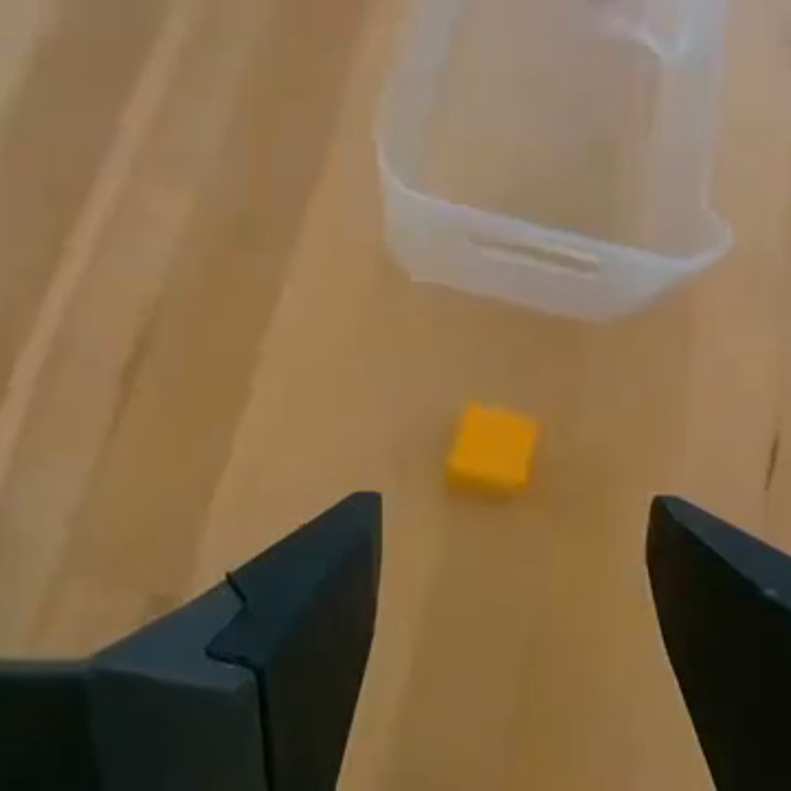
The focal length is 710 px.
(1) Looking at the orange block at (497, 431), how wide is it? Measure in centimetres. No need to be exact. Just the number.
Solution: 3
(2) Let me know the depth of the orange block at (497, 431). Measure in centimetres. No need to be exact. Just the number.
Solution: 29
